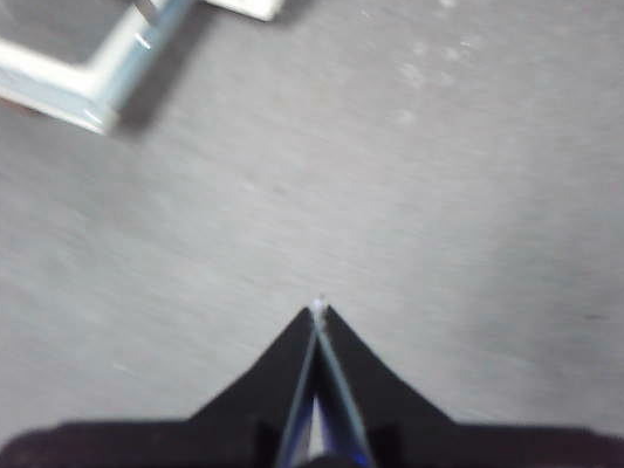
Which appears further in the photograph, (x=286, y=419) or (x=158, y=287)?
(x=158, y=287)

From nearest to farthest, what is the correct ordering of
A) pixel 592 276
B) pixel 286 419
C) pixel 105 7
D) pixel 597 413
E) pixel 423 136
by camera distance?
1. pixel 286 419
2. pixel 597 413
3. pixel 592 276
4. pixel 423 136
5. pixel 105 7

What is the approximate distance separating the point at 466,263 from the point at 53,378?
0.980 feet

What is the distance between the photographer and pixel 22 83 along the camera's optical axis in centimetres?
39.7

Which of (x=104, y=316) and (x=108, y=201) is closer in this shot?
(x=104, y=316)

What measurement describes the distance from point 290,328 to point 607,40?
0.499 meters

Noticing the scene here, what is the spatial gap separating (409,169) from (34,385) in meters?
0.311

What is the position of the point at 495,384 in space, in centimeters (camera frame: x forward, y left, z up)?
(36.0, -12.4, -10.2)

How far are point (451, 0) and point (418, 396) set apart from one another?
0.492 m

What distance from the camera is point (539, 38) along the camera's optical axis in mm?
480

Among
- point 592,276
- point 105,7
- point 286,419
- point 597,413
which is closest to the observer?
point 286,419

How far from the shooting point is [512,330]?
0.375 m

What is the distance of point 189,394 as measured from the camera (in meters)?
0.356

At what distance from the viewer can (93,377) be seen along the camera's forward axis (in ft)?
1.178

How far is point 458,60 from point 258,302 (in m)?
0.281

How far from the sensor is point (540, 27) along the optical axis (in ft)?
1.592

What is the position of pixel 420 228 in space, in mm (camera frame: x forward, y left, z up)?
(405, -84, 4)

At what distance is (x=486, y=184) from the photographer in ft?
1.378

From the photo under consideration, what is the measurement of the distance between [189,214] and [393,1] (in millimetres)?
282

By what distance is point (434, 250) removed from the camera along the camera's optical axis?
1.306ft

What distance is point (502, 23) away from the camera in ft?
1.594

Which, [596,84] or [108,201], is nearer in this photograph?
[108,201]

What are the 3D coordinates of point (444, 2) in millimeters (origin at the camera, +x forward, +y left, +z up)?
(495, -126, 220)
